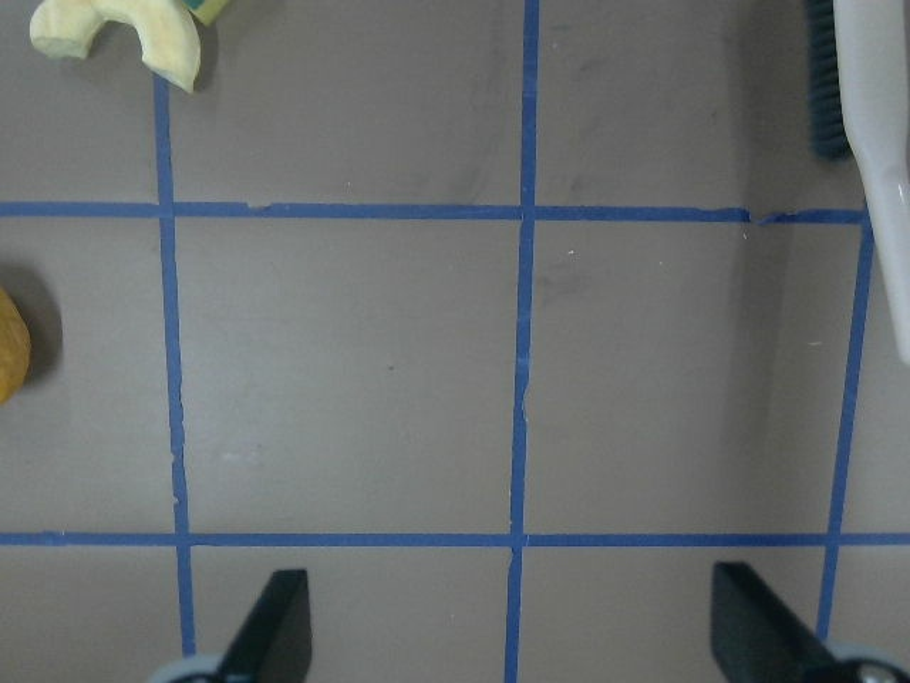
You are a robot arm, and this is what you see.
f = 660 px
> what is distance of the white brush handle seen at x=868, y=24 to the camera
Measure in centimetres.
~38.7 centimeters
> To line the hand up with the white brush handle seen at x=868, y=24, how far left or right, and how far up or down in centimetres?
23.0 centimeters right, then 22.4 centimeters up
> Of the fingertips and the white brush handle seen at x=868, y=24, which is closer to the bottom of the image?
the fingertips
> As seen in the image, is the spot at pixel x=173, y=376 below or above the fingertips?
above
